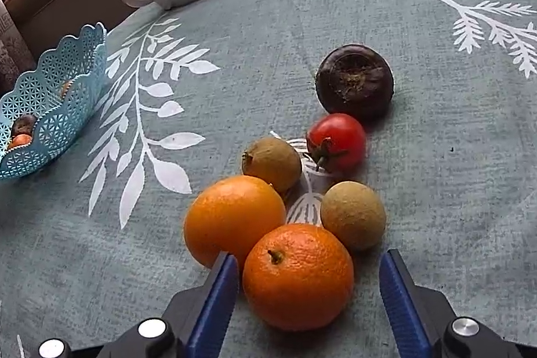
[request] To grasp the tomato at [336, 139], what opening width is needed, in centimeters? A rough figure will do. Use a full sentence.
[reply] In reality, the tomato at [336, 139] is 3cm wide.
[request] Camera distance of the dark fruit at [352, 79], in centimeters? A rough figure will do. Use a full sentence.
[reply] In camera coordinates, the dark fruit at [352, 79] has a depth of 18cm.
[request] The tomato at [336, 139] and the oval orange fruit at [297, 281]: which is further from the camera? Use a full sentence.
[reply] In this photo, of the tomato at [336, 139] and the oval orange fruit at [297, 281], the more distant one is the tomato.
